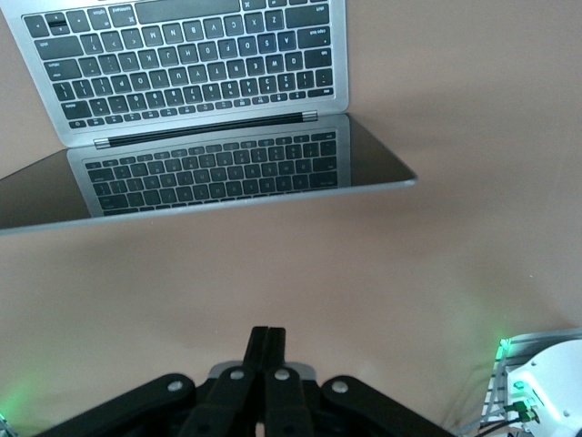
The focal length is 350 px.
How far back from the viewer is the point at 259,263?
0.46 metres

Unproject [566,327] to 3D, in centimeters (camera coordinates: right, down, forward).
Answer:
(43.6, 17.1, 55.7)

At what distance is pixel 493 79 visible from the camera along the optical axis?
0.37 meters

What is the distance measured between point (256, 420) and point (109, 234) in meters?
0.37

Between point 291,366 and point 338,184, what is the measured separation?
0.10 meters

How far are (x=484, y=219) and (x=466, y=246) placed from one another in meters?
0.04

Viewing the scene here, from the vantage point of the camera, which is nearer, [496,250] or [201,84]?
[201,84]

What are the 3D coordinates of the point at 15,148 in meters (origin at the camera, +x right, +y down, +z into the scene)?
(-0.294, -0.075, 0.368)

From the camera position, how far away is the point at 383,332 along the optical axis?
535mm

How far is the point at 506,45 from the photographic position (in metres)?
0.35

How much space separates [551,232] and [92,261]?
603mm

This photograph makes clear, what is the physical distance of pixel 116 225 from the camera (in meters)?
0.42

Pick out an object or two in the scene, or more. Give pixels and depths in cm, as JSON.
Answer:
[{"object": "laptop", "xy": [201, 65], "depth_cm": 33.7}]

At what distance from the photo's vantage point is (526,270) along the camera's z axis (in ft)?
1.63

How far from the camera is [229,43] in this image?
329mm

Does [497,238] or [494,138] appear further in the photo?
[497,238]

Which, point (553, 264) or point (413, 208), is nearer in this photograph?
point (413, 208)

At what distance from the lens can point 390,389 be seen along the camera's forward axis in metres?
0.60
